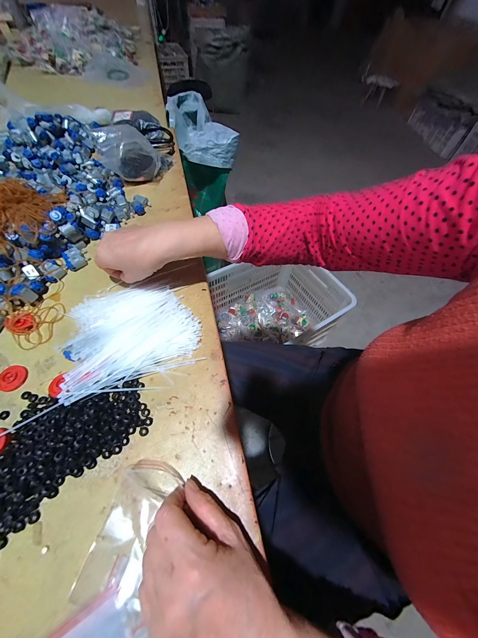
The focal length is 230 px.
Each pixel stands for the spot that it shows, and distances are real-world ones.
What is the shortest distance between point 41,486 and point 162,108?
3.415ft

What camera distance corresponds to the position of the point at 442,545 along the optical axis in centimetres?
17.5

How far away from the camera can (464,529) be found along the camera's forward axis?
16.6 centimetres

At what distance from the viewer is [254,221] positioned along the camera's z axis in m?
0.30

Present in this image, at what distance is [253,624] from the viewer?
0.530 ft

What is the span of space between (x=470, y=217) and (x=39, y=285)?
518 mm

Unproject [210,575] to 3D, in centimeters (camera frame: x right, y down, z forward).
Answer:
(-2.0, 18.2, 16.4)

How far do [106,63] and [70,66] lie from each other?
0.13 metres

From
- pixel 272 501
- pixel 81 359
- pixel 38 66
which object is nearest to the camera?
pixel 81 359

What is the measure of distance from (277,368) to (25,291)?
0.45 metres

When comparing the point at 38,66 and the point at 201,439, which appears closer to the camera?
the point at 201,439

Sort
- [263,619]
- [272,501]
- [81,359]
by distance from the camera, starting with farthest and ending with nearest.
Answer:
[272,501] > [81,359] > [263,619]

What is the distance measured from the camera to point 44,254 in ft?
1.23

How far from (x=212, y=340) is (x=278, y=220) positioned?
0.18m

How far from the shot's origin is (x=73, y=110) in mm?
569

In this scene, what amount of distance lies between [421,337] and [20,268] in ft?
1.78

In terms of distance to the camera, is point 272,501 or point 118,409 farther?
point 272,501

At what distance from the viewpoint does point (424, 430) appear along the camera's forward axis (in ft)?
0.65

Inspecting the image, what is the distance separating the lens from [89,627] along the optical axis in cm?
19.1

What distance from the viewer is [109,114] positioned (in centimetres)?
60.9

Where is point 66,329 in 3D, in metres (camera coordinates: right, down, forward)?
(-0.244, 0.015, 0.326)

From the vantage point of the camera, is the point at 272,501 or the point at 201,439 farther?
the point at 272,501

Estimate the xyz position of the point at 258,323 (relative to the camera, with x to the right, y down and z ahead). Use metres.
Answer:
(0.086, 0.018, 1.031)
